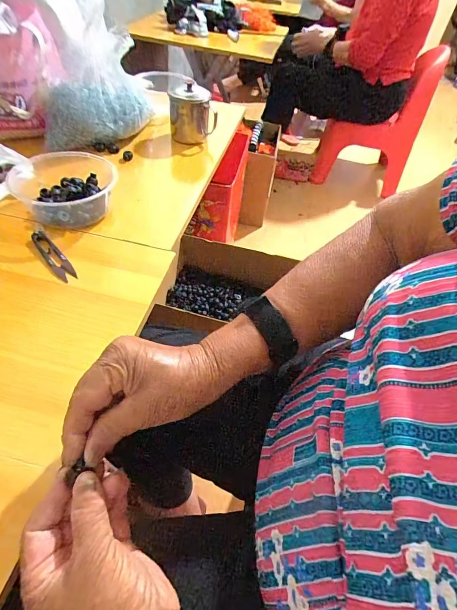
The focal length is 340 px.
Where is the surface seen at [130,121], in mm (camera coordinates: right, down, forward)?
(-184, -343, 643)

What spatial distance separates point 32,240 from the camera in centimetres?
46.4

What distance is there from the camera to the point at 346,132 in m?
1.499

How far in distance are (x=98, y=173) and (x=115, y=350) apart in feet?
1.289

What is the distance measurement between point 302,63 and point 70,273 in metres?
1.575

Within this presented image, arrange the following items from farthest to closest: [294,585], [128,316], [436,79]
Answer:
[436,79], [128,316], [294,585]

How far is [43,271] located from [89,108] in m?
0.348

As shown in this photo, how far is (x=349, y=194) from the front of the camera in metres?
1.902

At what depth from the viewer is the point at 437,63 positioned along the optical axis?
4.339ft

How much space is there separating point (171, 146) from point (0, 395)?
557 mm

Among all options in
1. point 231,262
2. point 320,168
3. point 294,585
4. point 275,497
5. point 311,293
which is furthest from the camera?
point 320,168

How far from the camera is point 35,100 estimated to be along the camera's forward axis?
57.3 centimetres

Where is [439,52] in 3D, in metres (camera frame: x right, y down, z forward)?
(0.800, -0.957, 1.305)

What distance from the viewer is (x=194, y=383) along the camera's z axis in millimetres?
263

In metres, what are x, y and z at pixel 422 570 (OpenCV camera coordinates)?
(0.070, 0.096, 0.124)

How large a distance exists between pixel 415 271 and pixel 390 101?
5.090ft

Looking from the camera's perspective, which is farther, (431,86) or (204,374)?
(431,86)

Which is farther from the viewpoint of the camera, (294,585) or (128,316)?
(128,316)

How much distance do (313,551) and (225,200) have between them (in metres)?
0.850

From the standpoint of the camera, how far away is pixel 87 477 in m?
0.247

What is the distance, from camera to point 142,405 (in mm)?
250

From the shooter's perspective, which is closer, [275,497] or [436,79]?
[275,497]

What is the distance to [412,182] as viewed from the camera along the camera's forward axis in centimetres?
234.2
